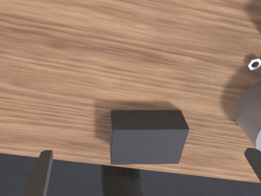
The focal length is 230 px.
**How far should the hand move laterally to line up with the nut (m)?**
right by 0.151

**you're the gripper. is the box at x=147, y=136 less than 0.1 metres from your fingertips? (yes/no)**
no

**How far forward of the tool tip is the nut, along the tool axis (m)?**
0.142

